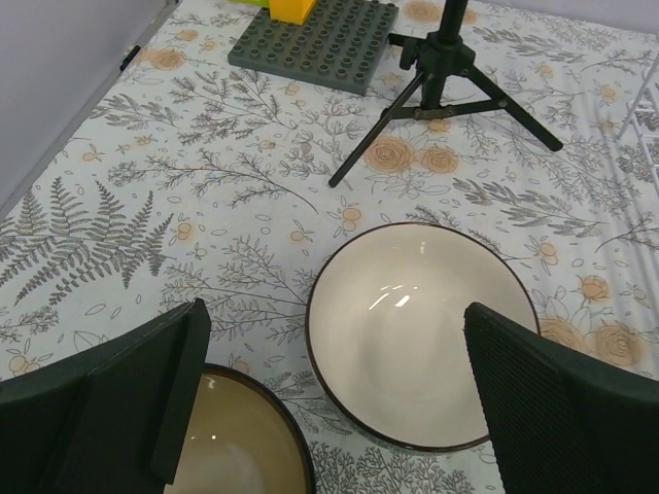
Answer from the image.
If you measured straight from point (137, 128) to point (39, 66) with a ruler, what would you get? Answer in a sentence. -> distance from point (137, 128) to point (39, 66) is roughly 4.1 inches
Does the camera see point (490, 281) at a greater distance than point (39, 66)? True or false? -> False.
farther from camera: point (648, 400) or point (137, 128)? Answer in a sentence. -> In terms of distance to the camera, between point (648, 400) and point (137, 128) the larger belongs to point (137, 128).
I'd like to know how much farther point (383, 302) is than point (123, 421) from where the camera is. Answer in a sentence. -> The front-to-back separation from point (123, 421) back to point (383, 302) is 7.0 inches.
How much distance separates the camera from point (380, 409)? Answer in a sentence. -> The depth at point (380, 409) is 9.5 inches.
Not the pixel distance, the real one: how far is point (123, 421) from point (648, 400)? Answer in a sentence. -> Measured point to point, point (123, 421) and point (648, 400) are 3.7 inches apart.
